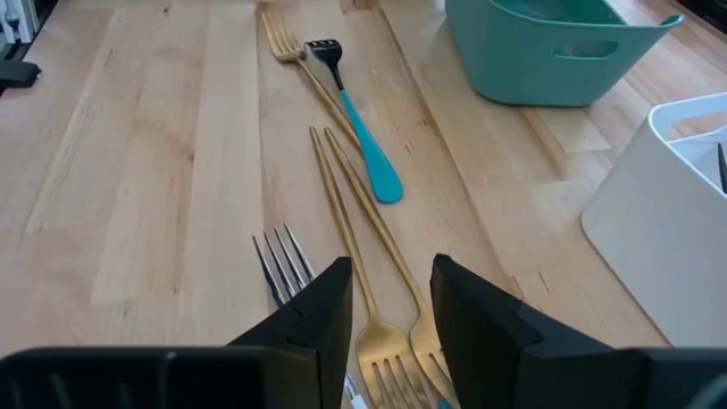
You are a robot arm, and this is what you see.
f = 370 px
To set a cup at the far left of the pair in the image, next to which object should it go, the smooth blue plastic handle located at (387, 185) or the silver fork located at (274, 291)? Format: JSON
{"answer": "the silver fork"}

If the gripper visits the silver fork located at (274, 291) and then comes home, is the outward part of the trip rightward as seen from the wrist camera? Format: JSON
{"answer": "no"}

